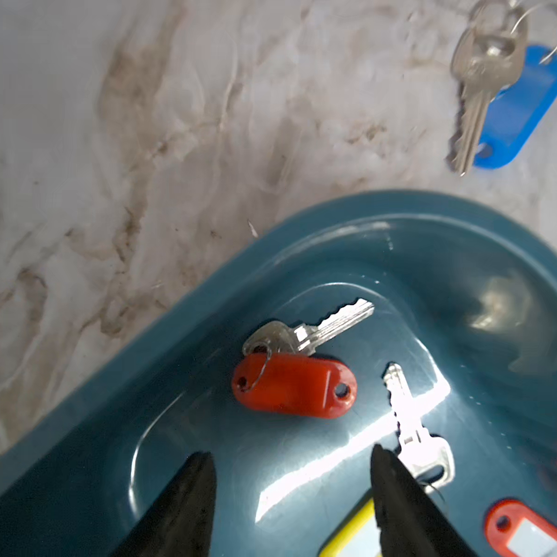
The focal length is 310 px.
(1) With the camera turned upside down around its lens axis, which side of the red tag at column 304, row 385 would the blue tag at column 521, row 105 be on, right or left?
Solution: Left.
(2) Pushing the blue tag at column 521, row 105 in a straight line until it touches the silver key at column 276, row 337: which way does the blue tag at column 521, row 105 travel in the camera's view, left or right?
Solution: Left.
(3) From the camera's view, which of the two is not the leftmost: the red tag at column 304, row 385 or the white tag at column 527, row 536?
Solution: The white tag.
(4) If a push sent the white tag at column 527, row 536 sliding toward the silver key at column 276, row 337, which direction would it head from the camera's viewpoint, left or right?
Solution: Left.
